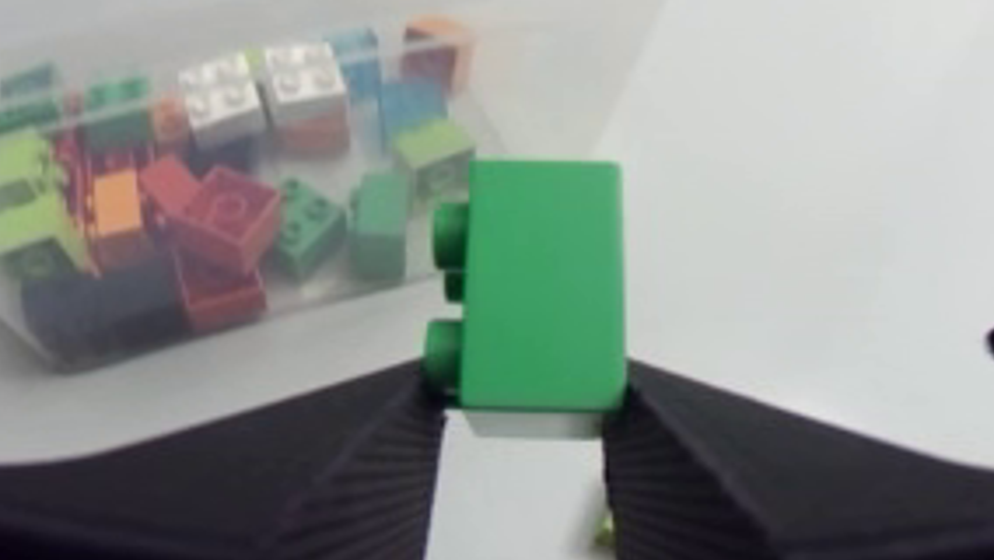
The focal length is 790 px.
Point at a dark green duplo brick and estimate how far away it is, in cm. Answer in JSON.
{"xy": [551, 278], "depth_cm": 10.4}
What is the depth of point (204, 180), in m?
0.223
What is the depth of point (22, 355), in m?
0.275
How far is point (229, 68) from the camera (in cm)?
19.2
